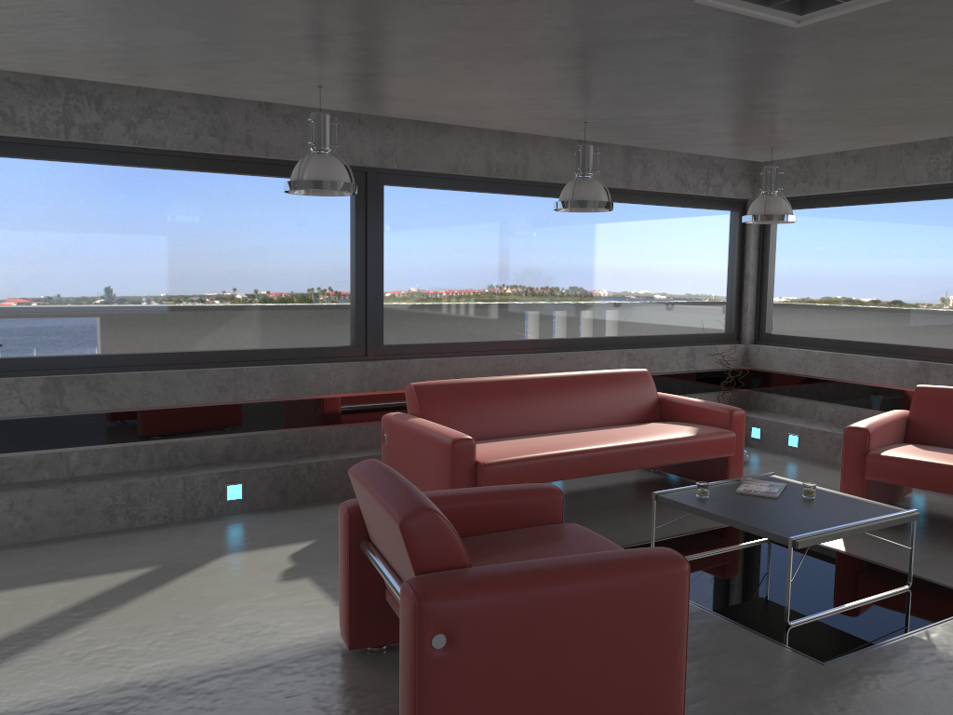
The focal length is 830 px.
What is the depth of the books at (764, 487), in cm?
484.3
